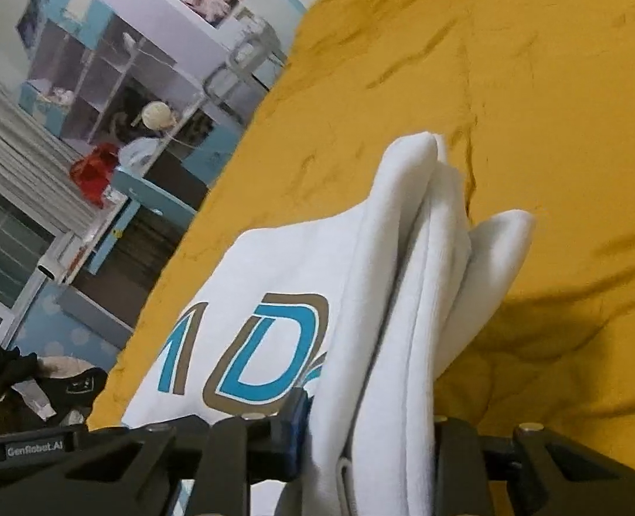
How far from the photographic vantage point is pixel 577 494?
2.17 inches

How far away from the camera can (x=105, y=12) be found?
1.574 m

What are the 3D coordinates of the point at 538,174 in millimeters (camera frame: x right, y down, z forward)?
(172, -70, 309)

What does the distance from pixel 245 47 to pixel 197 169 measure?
2.169ft

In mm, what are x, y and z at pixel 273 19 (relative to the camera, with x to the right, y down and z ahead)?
(-204, -1074, 1738)

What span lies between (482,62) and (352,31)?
76.1cm

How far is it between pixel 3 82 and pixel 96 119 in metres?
0.854

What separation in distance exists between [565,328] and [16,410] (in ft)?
6.718

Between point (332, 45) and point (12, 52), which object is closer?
point (332, 45)

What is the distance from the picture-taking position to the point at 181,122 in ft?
5.859

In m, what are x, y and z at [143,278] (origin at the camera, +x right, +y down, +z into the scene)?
(-1.043, 0.106, 2.473)

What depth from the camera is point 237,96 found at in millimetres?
1751

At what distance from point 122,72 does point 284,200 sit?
1813 millimetres

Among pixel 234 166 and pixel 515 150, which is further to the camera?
pixel 234 166

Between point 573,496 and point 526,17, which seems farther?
point 526,17

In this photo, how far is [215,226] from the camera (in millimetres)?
888

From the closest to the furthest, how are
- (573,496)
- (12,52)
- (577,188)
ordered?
(573,496) → (577,188) → (12,52)

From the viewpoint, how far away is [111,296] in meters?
2.114

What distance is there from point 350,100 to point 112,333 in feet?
6.144

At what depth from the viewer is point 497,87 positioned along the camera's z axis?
1.456ft

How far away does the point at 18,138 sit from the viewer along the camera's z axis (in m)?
2.152

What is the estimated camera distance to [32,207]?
7.416ft

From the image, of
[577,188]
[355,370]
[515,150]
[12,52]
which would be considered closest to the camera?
[355,370]
